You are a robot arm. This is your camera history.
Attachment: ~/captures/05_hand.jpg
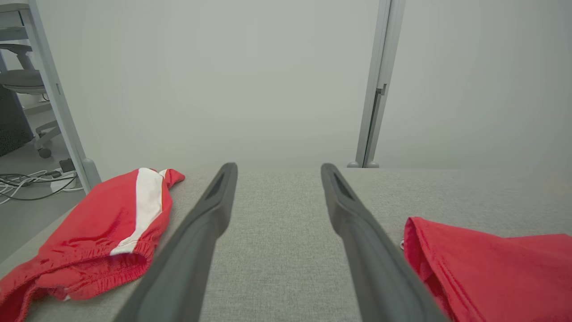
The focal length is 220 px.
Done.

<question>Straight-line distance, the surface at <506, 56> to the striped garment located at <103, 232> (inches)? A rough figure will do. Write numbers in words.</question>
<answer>forty inches</answer>
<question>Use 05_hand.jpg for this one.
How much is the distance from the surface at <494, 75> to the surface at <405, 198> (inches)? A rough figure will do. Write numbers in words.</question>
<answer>twenty-four inches</answer>
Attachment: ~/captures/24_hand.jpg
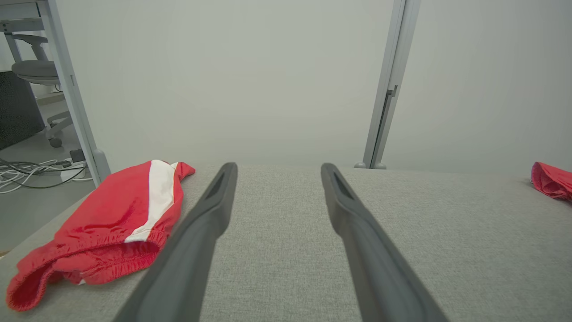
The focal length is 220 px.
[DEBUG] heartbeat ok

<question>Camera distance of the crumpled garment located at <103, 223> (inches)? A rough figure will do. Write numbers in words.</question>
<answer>ten inches</answer>
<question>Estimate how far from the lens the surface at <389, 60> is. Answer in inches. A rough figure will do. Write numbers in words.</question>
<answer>twenty-five inches</answer>
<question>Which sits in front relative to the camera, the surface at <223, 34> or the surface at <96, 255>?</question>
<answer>the surface at <96, 255></answer>
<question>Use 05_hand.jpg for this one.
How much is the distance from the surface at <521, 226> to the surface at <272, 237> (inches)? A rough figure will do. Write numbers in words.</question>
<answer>thirteen inches</answer>
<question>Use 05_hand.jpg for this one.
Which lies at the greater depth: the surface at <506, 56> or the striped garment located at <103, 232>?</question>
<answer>the surface at <506, 56></answer>
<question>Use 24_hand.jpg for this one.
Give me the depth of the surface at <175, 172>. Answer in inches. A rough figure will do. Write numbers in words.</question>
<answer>fourteen inches</answer>
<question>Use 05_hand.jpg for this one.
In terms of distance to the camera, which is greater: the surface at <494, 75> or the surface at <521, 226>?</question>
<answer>the surface at <494, 75></answer>
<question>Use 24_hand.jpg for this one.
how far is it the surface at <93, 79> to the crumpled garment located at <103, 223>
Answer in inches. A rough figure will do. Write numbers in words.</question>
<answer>twenty-seven inches</answer>
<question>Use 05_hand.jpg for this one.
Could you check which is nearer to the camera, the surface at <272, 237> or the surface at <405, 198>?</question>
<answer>the surface at <272, 237></answer>
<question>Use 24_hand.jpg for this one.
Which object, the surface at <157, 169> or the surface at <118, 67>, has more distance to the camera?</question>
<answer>the surface at <118, 67></answer>
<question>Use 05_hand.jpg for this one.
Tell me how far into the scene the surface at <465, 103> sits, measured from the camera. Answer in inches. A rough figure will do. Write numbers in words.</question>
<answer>twenty-seven inches</answer>
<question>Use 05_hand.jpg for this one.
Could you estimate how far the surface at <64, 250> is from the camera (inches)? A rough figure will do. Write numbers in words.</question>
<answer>eight inches</answer>
